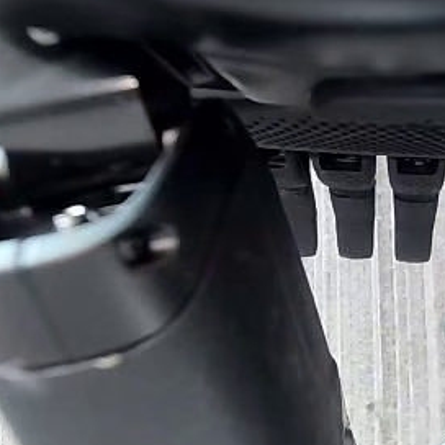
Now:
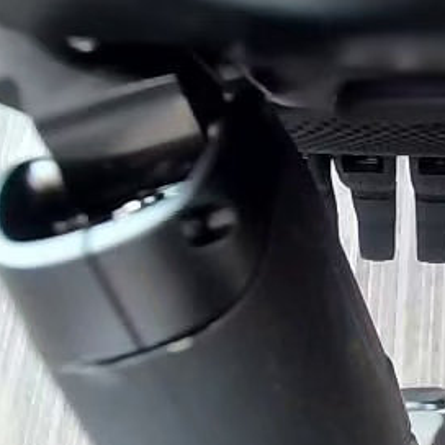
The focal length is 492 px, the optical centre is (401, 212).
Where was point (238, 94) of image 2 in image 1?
on the gripper
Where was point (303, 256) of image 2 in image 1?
on the gripper
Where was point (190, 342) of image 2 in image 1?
moved
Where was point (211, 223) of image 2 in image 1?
moved
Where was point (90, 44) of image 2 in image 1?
moved
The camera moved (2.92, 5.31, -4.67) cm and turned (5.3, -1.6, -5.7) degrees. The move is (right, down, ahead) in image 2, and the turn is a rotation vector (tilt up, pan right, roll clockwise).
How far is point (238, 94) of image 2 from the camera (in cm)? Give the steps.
In image 1: it moves with the camera, so can't triangulate
Estimated depth ≈ 6.0 cm
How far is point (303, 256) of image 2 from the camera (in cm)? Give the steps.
In image 1: it moves with the camera, so can't triangulate
Estimated depth ≈ 6.5 cm
